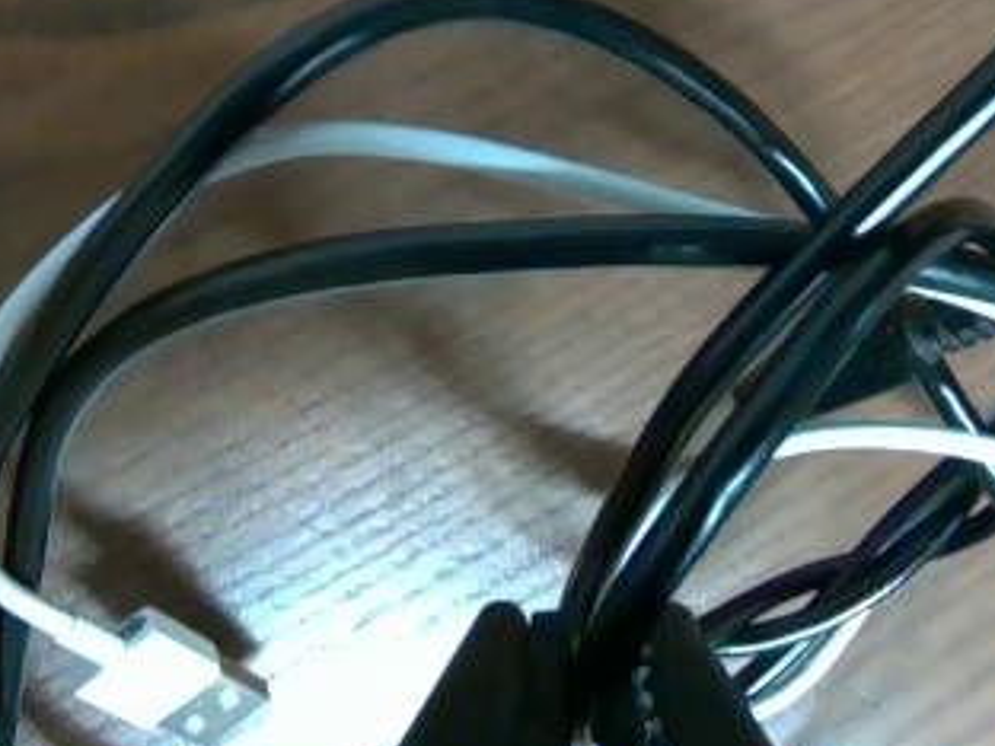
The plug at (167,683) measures 1.5 cm across.
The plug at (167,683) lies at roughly 15.0 cm from the camera.
